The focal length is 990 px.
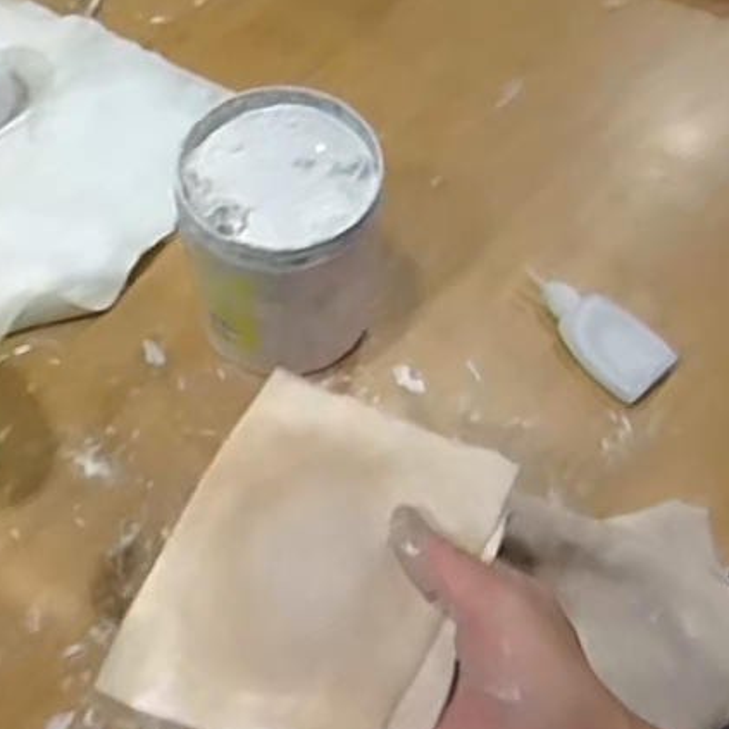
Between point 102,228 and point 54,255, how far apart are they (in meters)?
0.032

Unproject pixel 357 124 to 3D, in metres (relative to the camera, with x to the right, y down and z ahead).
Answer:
(-0.003, -0.114, 0.471)

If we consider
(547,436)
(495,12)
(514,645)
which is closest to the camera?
(514,645)

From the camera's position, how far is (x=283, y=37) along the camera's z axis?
2.132 ft

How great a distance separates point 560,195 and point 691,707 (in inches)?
11.43

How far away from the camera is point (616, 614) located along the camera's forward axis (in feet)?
1.563

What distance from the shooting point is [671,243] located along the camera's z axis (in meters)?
0.584

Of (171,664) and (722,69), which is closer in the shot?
(171,664)

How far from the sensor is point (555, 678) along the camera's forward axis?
1.088 ft

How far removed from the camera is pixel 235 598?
367 mm

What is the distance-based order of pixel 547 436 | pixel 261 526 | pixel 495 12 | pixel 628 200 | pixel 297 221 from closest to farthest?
1. pixel 261 526
2. pixel 297 221
3. pixel 547 436
4. pixel 628 200
5. pixel 495 12

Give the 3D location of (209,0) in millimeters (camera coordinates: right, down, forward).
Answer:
(-105, -247, 663)

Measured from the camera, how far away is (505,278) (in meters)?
0.571

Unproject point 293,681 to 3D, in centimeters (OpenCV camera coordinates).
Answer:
(-2.6, 11.6, 36.4)

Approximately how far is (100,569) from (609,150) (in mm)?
381

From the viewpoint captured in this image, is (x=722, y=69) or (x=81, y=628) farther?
(x=722, y=69)

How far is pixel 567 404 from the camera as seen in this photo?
53.8cm

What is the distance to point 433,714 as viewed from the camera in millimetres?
364

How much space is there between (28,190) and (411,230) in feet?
0.755

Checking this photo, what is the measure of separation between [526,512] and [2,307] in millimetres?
307

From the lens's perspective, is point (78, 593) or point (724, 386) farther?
point (724, 386)

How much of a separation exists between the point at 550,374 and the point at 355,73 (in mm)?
241

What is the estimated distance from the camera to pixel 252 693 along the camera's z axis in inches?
14.25
